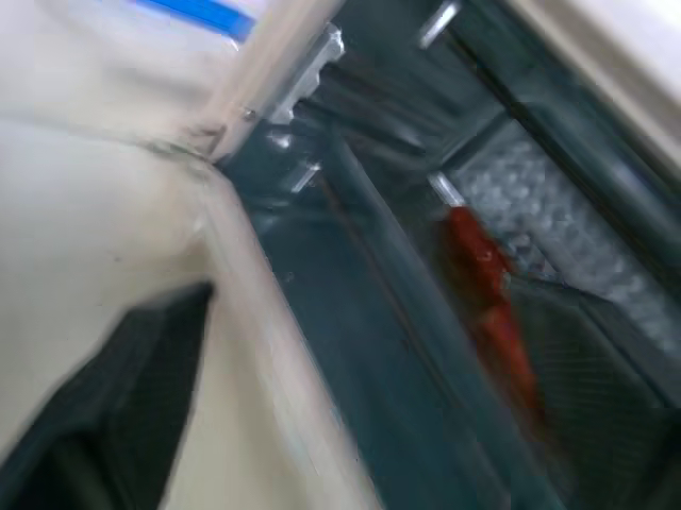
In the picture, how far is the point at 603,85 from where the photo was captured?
0.407ft

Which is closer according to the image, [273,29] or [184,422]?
[184,422]

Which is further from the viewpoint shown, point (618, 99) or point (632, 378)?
point (618, 99)

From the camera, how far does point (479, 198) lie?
35.9cm

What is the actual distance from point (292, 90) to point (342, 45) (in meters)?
0.03

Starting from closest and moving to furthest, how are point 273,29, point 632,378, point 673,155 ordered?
1. point 632,378
2. point 673,155
3. point 273,29

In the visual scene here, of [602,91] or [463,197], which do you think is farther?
[463,197]

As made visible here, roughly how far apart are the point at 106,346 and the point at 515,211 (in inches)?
13.24

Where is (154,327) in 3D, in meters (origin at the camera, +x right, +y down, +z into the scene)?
(-0.031, 0.013, 0.071)

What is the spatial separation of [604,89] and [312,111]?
0.475 feet

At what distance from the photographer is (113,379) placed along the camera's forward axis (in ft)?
0.20

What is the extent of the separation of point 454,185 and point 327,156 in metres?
0.15

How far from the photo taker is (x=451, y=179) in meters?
0.37

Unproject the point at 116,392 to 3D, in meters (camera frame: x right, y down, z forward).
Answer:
(-0.032, 0.020, 0.060)

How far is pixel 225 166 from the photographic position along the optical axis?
224mm

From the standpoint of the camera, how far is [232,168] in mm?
229

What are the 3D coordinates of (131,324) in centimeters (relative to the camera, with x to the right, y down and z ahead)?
(-3.5, 1.2, 7.2)

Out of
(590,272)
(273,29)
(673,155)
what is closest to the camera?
(673,155)

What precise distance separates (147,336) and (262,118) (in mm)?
167

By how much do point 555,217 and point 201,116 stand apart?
270 millimetres

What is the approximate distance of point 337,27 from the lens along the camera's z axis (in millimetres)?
192

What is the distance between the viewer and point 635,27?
116 mm

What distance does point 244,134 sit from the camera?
21.6 centimetres
